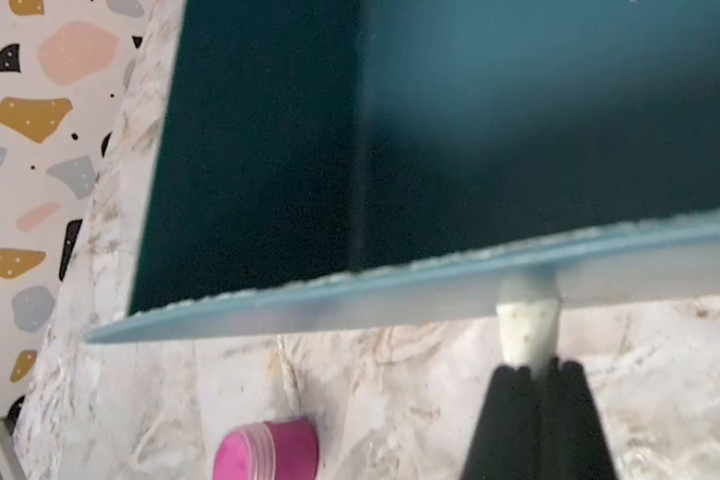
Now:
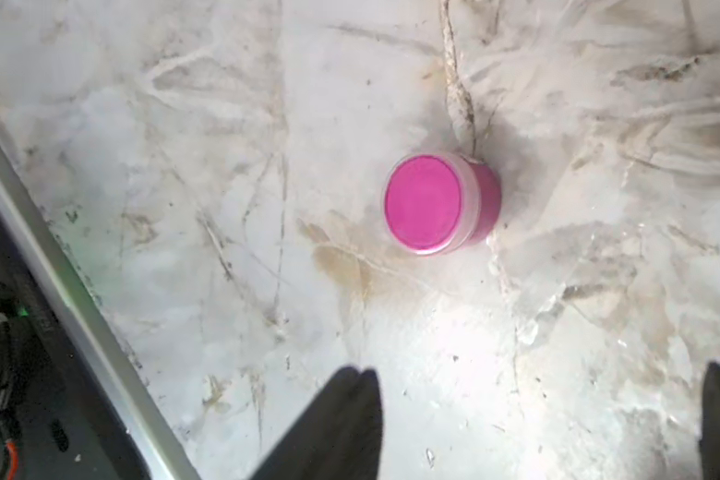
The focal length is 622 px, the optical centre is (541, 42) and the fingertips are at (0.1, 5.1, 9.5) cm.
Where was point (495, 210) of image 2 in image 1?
[314, 455]
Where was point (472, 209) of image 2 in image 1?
[267, 460]
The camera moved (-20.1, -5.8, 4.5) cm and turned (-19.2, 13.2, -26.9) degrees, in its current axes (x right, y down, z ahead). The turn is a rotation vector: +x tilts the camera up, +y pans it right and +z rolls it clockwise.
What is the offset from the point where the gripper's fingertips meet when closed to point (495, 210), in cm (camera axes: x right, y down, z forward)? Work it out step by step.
In image 1: (314, 455)
Lens distortion: small
Corrected for the turn = (314, 455) rotated by (19.2, -13.2, 26.9) degrees = (54, 70)
Disparity in x = 54 − 495 = -441 px
Pixels from centre = 54 − 541 = -487 px
Depth = (focal length × move right − pixels from centre × move ahead) ÷ disparity = (622 × (-20.1) − (-487) × 4.5) ÷ (-441) = (-12502.2 − (-2191.5)) ÷ (-441) = -10310.7 ÷ (-441) = 23.4 cm
Right of the camera ≈ -1.7 cm
Down from the camera ≈ 5.9 cm
From the fingertips = (right, down, depth) − fingertips = (-1.7, 5.9, 23.4) − (0.1, 5.1, 9.5) = (-1.8, 0.8, 13.9) cm
If I closed now, would that point be between the fingertips? no
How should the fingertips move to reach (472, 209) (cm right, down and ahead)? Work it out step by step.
In image 1: (267, 460)
Lens distortion: small
Corrected for the turn = (267, 460) rotated by (19.2, -13.2, 26.9) degrees = (-1, 55)
Disparity in x = -1 − 472 = -473 px
Pixels from centre = -1 − 541 = -542 px
Depth = (focal length × move right − pixels from centre × move ahead) ÷ disparity = (622 × (-20.1) − (-542) × 4.5) ÷ (-473) = (-12502.2 − (-2439)) ÷ (-473) = -10063.2 ÷ (-473) = 21.3 cm
Right of the camera ≈ -2.4 cm
Down from the camera ≈ 5.4 cm
From the fingertips = (right, down, depth) − fingertips = (-2.4, 5.4, 21.3) − (0.1, 5.1, 9.5) = (-2.5, 0.3, 11.8) cm
If I closed now, would that point be between the fingertips? no
